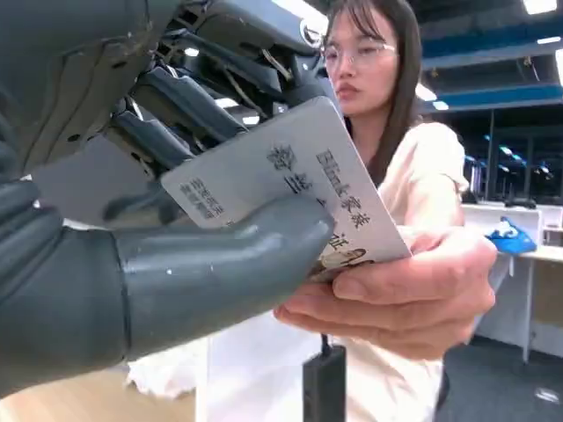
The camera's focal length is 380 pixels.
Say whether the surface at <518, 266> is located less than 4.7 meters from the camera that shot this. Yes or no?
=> Yes.
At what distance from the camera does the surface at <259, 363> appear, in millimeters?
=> 356 millimeters from the camera.
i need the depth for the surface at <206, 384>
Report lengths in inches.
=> Roughly 12.4 inches from the viewpoint.
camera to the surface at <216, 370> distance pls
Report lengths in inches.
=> Its depth is about 12.6 inches.
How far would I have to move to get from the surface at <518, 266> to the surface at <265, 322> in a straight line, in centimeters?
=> About 235.8 centimeters apart.
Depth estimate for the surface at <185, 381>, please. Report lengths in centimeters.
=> Around 53.5 centimeters.
